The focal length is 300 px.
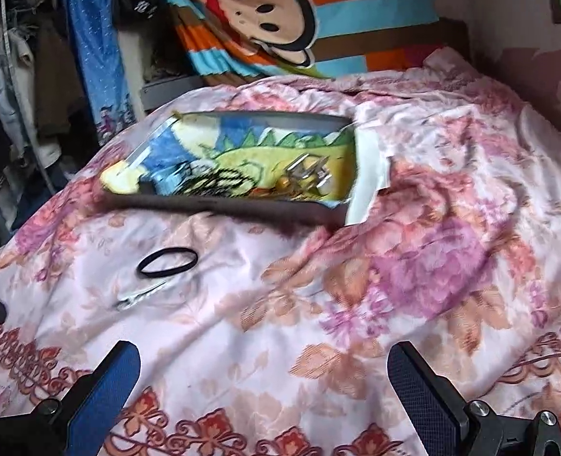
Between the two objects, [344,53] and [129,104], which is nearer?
[129,104]

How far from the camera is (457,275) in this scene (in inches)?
8.97

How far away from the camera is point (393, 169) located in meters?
0.410

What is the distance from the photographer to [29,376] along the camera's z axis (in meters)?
0.131

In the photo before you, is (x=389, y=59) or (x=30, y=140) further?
(x=389, y=59)

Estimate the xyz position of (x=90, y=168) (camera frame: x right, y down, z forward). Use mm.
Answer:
(-418, -145, 552)

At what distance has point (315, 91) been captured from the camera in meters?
1.173

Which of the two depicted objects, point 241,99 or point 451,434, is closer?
point 451,434

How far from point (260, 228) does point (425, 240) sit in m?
0.181

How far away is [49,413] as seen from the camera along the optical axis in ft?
0.159

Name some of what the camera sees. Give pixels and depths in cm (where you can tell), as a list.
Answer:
- black bead necklace (210,180)
- small white clip (136,296): 25.5 cm
- shallow grey tray (239,214): 35.0 cm
- black hair tie (166,262)

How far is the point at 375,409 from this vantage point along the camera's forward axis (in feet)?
0.486

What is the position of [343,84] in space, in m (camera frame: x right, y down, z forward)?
(0.303, -0.686, 1.266)

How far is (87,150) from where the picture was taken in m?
1.134

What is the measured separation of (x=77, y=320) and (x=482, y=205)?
0.456m

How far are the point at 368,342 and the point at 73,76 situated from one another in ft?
4.385

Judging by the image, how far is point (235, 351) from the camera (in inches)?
7.03

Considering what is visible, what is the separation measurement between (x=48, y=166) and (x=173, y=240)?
1032 millimetres
